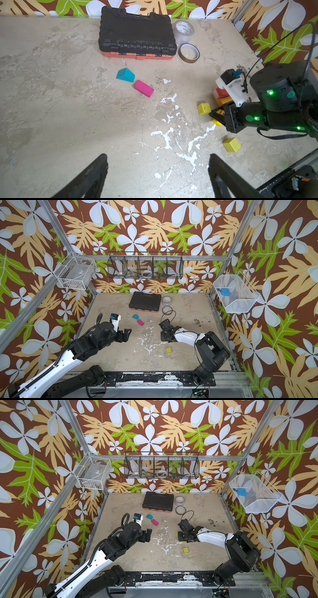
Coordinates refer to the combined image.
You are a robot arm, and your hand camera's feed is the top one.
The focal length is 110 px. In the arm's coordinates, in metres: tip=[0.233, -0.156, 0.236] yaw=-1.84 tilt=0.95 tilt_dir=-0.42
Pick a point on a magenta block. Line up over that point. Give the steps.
Magenta block: at (143, 88)
Spot straight below the gripper: (139, 160)
Offset right in the image ≈ 0.000 m
Offset up in the image ≈ 0.190 m
Image right, in the arm's axes = (cos(yaw), sin(yaw)) = (cos(-1.84), sin(-1.84)) = (-0.266, -0.964)
Image up, in the arm's axes = (-sin(yaw), cos(yaw)) = (0.964, -0.266)
Move = offset right × image right + offset up × image up = 0.000 × (-0.266, -0.964) + 0.190 × (0.964, -0.266) = (0.183, -0.051) m
Goal = tip + move = (0.233, -0.156) + (0.183, -0.051) = (0.416, -0.207) m
Length of the move = √(0.183² + (-0.051)²) = 0.190 m
Lined up already (within 0.02 m)? 0.190 ≥ 0.02, so no
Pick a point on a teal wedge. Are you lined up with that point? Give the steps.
Teal wedge: at (125, 75)
Spot straight below the gripper: (139, 160)
Offset right in the image ≈ -0.059 m
Offset up in the image ≈ 0.222 m
Image right, in the arm's axes = (cos(yaw), sin(yaw)) = (cos(-1.84), sin(-1.84)) = (-0.266, -0.964)
Image up, in the arm's axes = (-sin(yaw), cos(yaw)) = (0.964, -0.266)
Move = offset right × image right + offset up × image up = -0.059 × (-0.266, -0.964) + 0.222 × (0.964, -0.266) = (0.230, -0.002) m
Goal = tip + move = (0.233, -0.156) + (0.230, -0.002) = (0.463, -0.158) m
Length of the move = √(0.230² + (-0.002)²) = 0.230 m
Lined up (within 0.02 m)? 0.230 ≥ 0.02, so no
